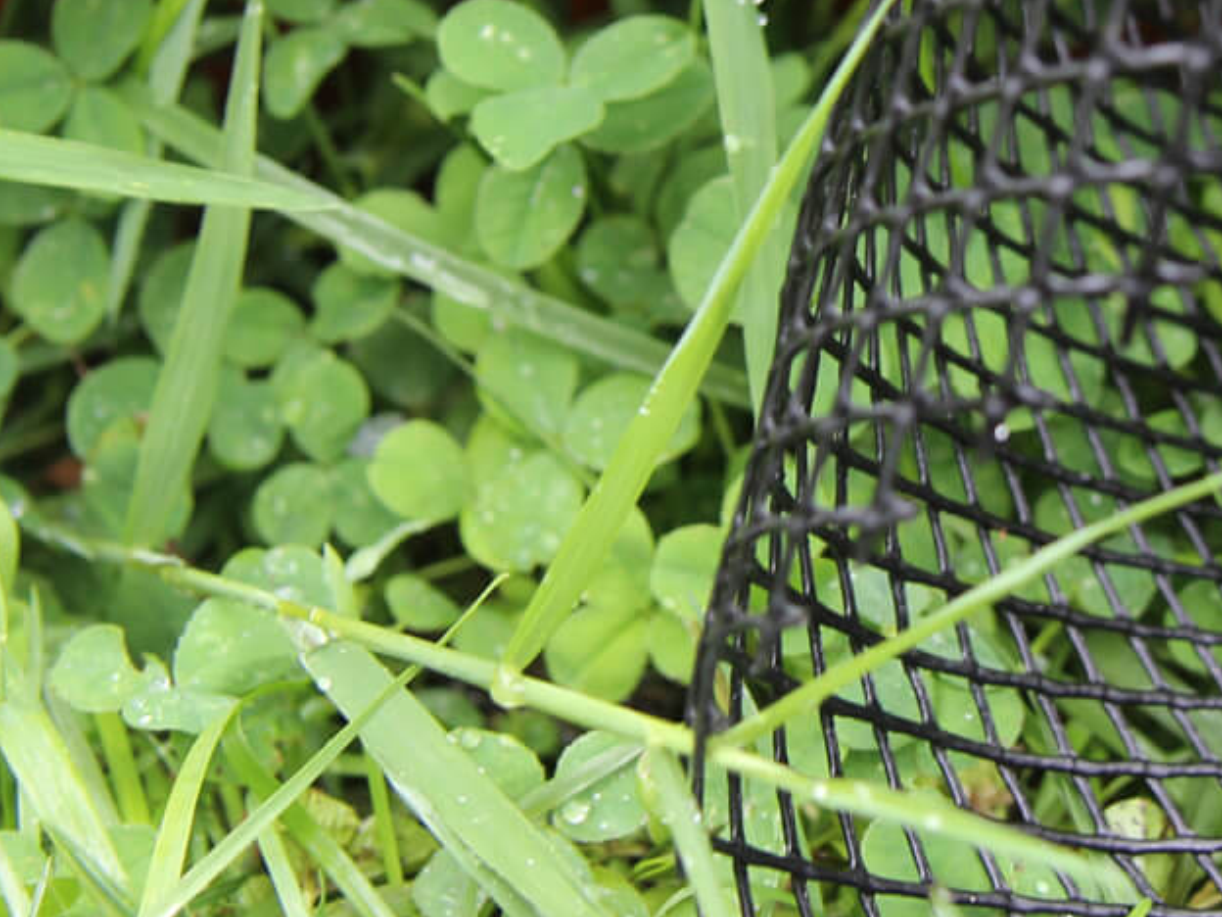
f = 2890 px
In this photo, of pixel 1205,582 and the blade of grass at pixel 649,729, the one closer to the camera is the blade of grass at pixel 649,729.
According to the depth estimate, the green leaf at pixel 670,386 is 0.322 m from the camera.
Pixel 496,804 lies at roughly 0.329 m from the camera.
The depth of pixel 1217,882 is 0.344 m.
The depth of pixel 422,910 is 0.343 m.
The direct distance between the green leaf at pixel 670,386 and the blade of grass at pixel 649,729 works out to 0.038 m.
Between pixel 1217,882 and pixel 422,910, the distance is 0.095 m.
